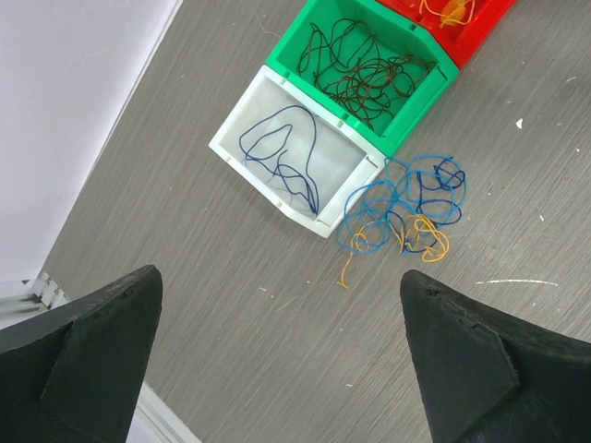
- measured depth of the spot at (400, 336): 48.3 cm
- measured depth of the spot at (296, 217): 46.2 cm
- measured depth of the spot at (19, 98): 53.0 cm
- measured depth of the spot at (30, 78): 52.7 cm
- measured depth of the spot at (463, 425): 9.7 cm
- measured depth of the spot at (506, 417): 7.8 cm
